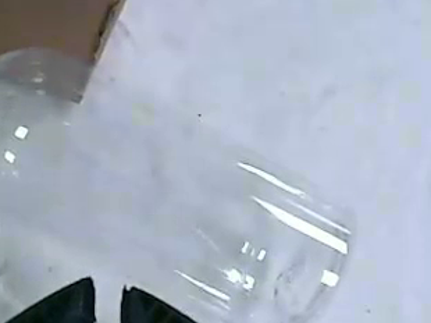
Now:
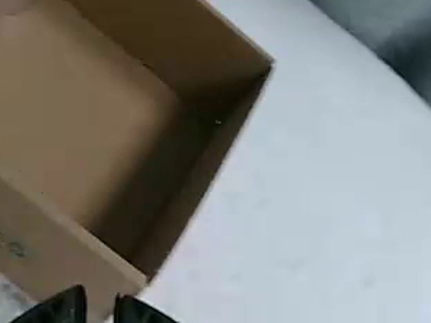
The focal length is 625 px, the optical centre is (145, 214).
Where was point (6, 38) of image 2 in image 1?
out of view
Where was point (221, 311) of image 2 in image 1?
[236, 45]
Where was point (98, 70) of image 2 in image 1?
out of view
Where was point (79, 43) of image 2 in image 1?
out of view
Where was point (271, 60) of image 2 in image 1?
out of view
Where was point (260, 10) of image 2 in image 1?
out of view
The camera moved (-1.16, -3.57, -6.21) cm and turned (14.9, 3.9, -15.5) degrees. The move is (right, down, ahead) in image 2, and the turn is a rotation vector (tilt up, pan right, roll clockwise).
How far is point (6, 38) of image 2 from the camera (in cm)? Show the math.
Same point in image 1: out of view, so can't triangulate
Depth by eye ≈ 28.8 cm
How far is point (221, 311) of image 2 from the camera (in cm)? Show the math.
Same point in image 1: (236, 45)
Lens distortion: small
Without the rotation = (236, 45) rotated by (-14.9, -3.9, 15.5) degrees = (210, 234)
Disparity in y = 234 - 311 = -77 px
Pixels from centre = 234 - 214 = 20 px
Depth = (focal length × move down - pixels from centre × move ahead) / disparity = (625 × (-3.57) - 20 × (-6.21)) / (-77) = (-2231.25 - (-124.2)) / (-77) = -2107.05 / (-77) = 27.4 cm
